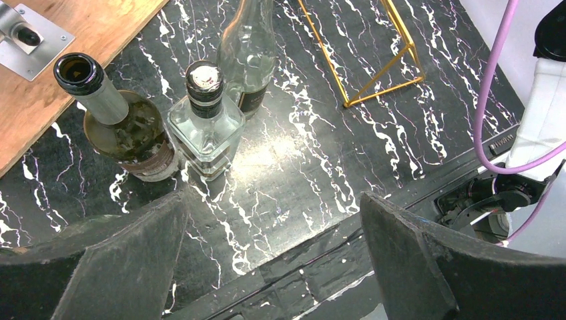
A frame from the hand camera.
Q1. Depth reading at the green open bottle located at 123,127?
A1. 26.6 centimeters.

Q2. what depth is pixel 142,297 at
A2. 9.8 centimeters.

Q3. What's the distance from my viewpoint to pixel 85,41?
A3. 47.2 centimeters.

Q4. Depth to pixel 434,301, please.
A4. 8.2 centimeters.

